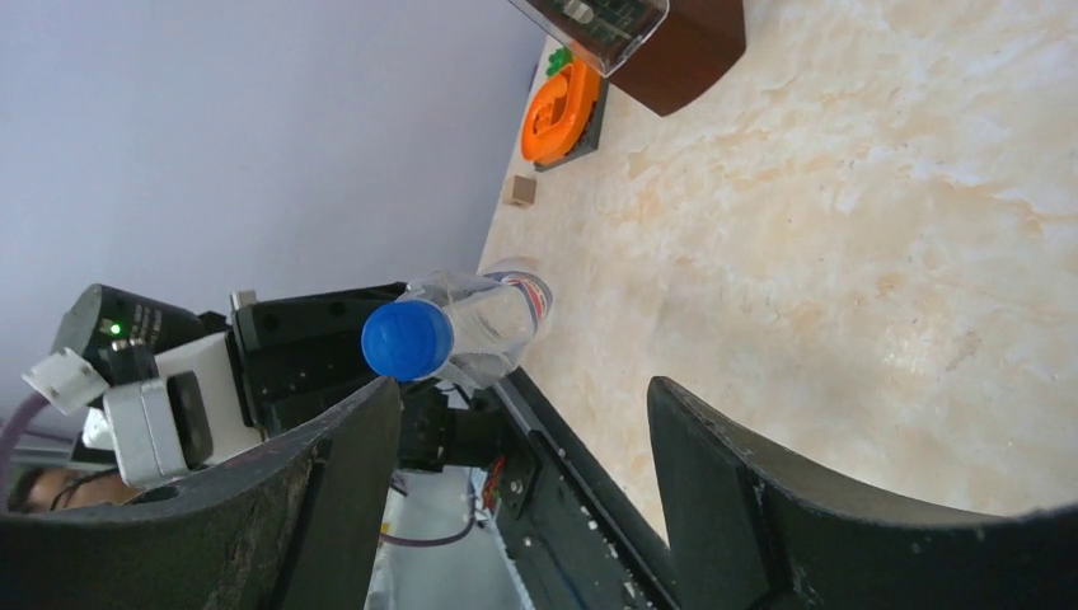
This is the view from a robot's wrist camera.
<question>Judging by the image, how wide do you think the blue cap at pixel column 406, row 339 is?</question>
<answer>Approximately 32 millimeters.</answer>
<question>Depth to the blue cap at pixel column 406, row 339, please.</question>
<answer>That's 196 millimeters.</answer>
